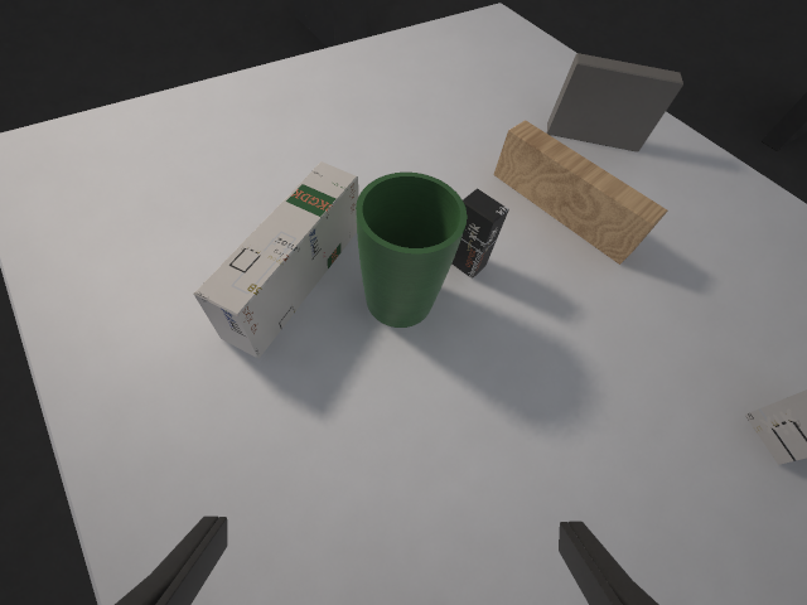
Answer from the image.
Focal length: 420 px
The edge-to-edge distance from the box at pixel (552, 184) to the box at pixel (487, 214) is 70 mm.
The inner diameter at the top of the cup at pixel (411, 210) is 44 mm.
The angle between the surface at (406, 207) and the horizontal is 87 degrees.
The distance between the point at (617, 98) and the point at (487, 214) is 182 mm.
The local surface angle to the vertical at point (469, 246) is 0 degrees.
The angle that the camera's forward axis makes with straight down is 33 degrees.
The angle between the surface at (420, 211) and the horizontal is 87 degrees.
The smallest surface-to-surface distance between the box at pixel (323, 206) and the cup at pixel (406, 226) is 24 mm.
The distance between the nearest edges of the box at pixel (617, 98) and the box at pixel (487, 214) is 151 mm.
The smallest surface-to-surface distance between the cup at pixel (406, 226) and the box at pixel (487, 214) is 19 mm.
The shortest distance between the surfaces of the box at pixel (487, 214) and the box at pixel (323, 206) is 60 mm.
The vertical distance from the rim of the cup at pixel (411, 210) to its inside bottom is 65 mm.
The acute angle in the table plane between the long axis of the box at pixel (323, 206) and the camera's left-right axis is 63 degrees.
